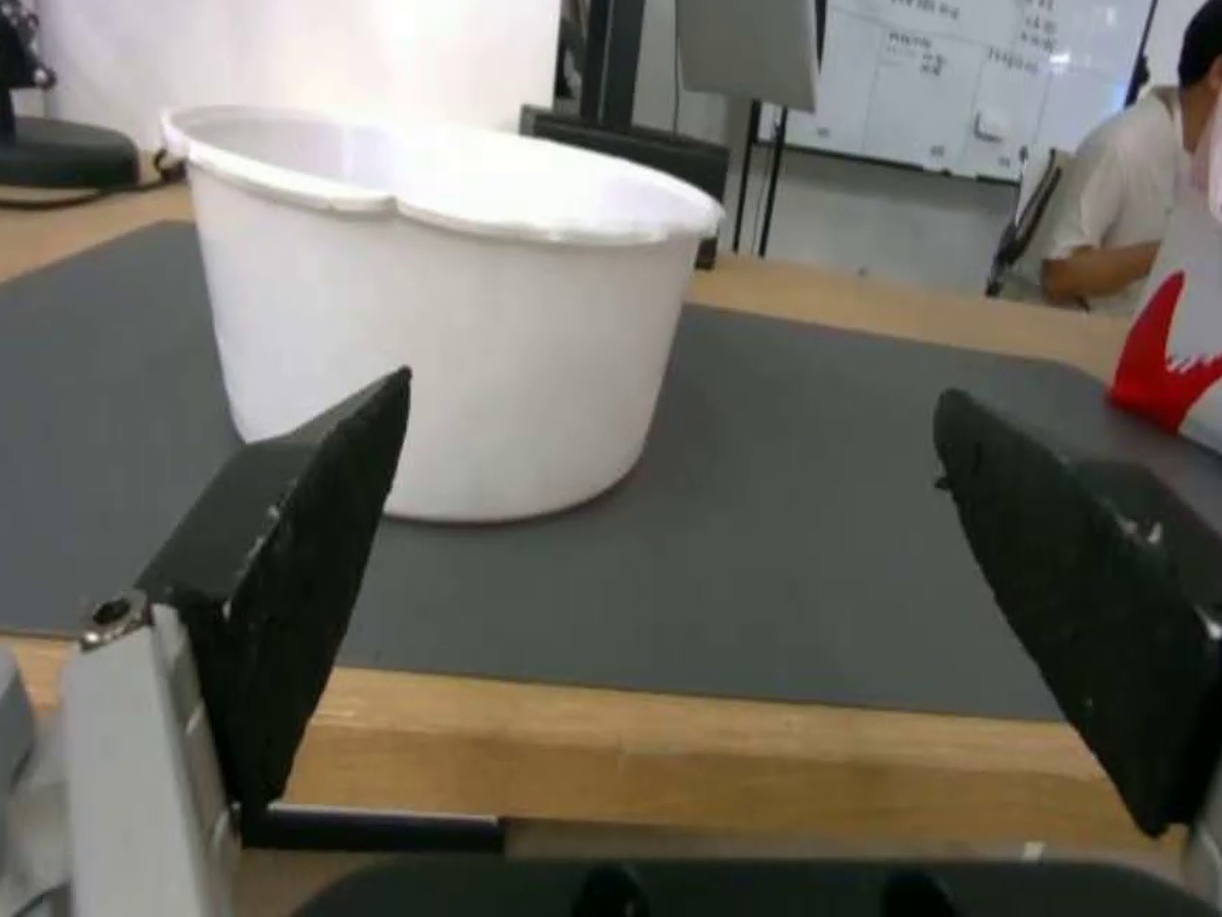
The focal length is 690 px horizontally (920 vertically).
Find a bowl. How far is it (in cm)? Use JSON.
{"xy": [435, 311], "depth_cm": 22.7}
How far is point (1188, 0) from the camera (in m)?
2.913
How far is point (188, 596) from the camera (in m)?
0.078
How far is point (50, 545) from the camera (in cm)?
22.2
